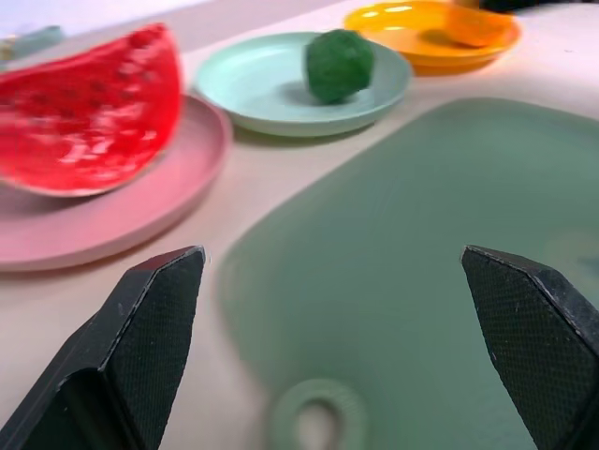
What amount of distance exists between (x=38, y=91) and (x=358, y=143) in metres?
0.212

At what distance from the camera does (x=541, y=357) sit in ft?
0.226

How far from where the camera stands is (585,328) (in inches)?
2.42

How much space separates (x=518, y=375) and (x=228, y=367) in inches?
4.73

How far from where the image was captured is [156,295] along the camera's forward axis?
0.072m

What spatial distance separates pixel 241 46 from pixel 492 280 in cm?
37.1

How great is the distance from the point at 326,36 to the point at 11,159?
246 millimetres

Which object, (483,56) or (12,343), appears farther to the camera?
(483,56)

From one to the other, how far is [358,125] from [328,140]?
2.8cm

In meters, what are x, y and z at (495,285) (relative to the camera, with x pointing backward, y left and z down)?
(-0.085, -0.045, 0.014)

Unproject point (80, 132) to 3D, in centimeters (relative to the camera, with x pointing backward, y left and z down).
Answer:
(-23.0, 13.8, -5.9)

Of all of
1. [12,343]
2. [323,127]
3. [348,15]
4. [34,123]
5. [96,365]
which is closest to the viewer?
[96,365]

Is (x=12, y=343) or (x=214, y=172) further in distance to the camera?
(x=214, y=172)

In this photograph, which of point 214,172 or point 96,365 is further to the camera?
point 214,172

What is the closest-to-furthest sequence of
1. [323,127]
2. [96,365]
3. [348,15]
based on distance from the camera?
[96,365] < [323,127] < [348,15]

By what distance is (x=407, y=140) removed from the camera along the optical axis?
28.8 centimetres

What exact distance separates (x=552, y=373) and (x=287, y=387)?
11.0 cm

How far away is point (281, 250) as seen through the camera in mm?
210

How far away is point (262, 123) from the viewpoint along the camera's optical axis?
278mm

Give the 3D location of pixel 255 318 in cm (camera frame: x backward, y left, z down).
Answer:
(-18.0, 2.2, 4.5)

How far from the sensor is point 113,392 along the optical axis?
2.28 inches

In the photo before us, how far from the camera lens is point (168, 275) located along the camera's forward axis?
79 mm

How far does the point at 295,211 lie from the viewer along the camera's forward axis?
23.4 cm
